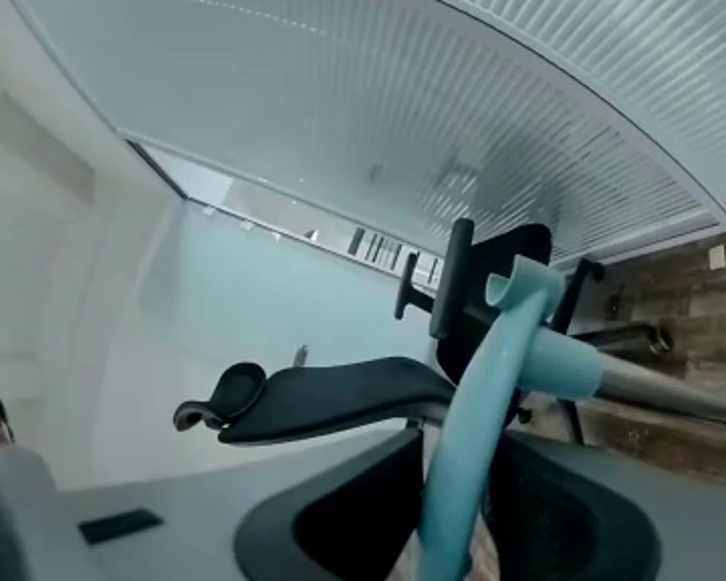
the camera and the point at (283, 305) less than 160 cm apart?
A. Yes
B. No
B.
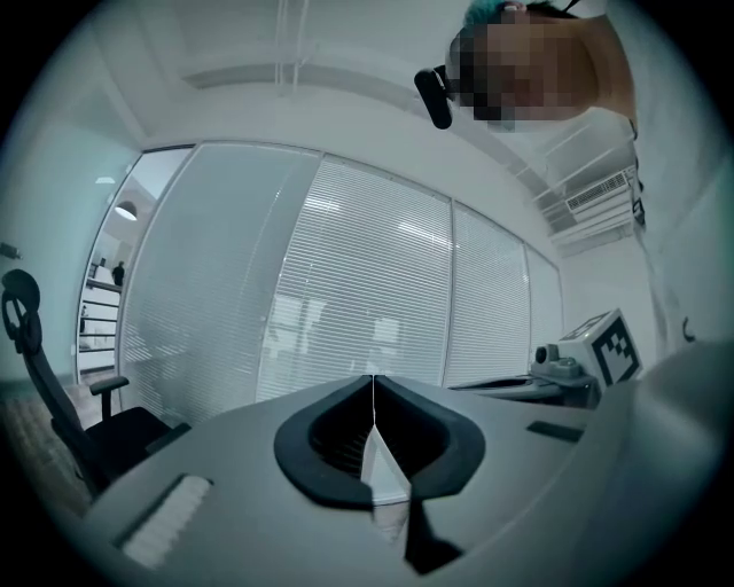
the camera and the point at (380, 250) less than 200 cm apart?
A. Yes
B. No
A.
